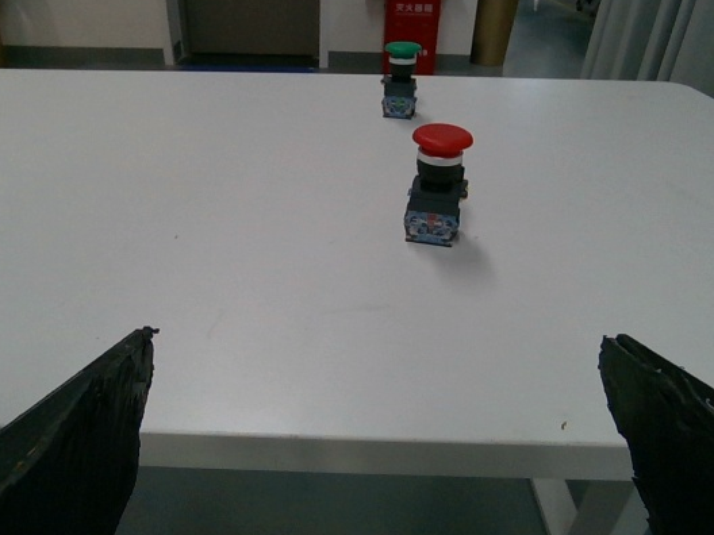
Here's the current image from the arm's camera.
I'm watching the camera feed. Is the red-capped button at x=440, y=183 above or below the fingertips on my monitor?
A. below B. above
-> B
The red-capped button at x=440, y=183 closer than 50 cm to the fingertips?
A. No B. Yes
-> B
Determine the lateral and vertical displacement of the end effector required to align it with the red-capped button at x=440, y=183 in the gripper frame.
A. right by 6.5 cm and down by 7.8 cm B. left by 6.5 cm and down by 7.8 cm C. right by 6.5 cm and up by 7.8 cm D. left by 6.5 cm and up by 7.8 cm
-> A
